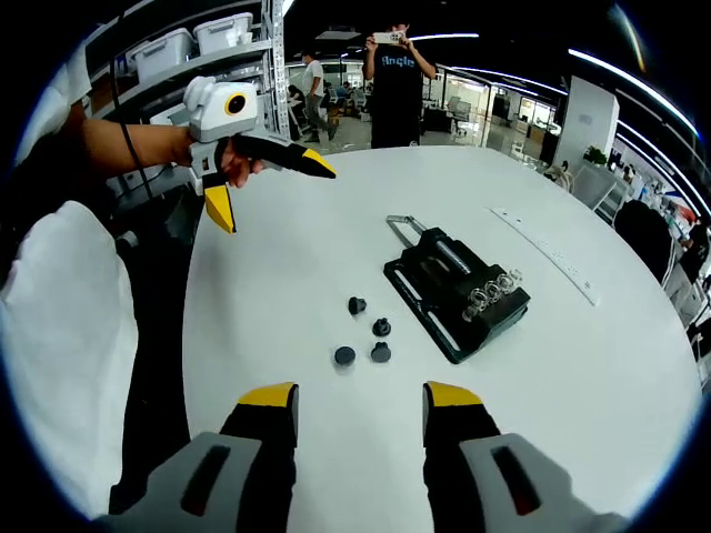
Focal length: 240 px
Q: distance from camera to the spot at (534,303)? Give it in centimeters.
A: 25.6 centimeters.
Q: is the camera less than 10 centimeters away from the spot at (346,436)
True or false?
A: False.
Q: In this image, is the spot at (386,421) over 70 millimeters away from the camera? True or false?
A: True.
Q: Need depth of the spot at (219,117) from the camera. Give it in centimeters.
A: 16.4 centimeters.
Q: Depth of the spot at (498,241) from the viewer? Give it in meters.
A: 0.350 meters.
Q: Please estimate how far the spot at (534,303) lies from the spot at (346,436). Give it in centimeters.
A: 28.7 centimeters.
